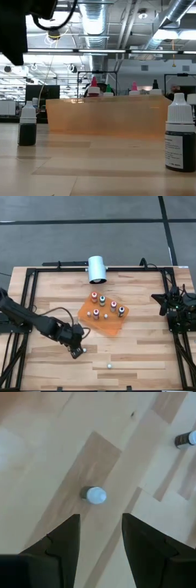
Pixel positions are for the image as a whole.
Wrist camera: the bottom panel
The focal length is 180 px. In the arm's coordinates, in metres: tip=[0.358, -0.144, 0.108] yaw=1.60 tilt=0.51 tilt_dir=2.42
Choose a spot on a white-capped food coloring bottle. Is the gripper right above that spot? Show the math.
White-capped food coloring bottle: pixel (96, 494)
Going straight down, the gripper lands at: (62, 509)
Offset right in the picture ~ 0.025 m
Offset up in the picture ~ 0.017 m
Picture right, in the arm's axes = (cos(yaw), sin(yaw)) = (cos(1.60), sin(1.60)) = (-0.029, 1.000)
Picture up, in the arm's axes = (-sin(yaw), cos(yaw)) = (-1.000, -0.029)
Move = offset right * picture right + offset up * picture up = 0.025 * (-0.029, 1.000) + 0.017 * (-1.000, -0.029) = (-0.018, 0.025) m
New position = tip + move = (0.358, -0.144) + (-0.018, 0.025) = (0.340, -0.119) m
Distance to move = sqrt((-0.018)**2 + 0.025**2) = 0.031 m
Lined up (within 0.02 m)? 0.031 >= 0.02, so no
